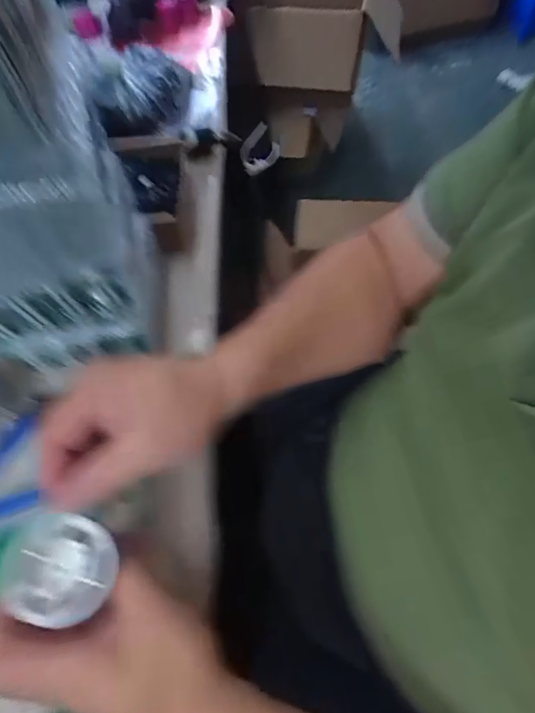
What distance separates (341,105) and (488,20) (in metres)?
0.946

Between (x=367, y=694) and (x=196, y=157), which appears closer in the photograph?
(x=367, y=694)

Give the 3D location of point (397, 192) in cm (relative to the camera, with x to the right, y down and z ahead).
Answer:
(62.3, -80.7, 196.9)

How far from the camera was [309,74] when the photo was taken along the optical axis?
4.002ft

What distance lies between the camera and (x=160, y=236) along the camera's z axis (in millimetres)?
554

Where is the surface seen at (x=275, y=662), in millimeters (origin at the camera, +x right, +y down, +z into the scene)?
(5, 283, 393)

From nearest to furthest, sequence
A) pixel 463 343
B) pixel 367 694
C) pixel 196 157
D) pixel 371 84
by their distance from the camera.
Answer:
pixel 463 343 → pixel 367 694 → pixel 196 157 → pixel 371 84

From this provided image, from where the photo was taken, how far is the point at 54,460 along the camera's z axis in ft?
0.720

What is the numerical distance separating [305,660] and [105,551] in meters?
0.253

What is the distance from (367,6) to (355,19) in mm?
40

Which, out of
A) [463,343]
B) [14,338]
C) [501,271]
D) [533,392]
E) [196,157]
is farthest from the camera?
[196,157]

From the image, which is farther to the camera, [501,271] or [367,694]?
[367,694]

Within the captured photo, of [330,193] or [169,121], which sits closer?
[169,121]

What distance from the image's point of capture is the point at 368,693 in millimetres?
370

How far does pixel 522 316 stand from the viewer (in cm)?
22.9

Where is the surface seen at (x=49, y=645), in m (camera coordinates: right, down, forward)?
(-0.117, 0.153, 0.216)

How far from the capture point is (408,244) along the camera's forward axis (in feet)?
1.095

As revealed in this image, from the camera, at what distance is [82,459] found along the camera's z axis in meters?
0.227

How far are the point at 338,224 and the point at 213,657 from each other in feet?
3.422

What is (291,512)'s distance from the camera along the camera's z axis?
474 millimetres

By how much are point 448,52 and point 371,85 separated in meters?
0.370

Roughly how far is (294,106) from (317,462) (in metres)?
1.249

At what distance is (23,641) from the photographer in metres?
0.214
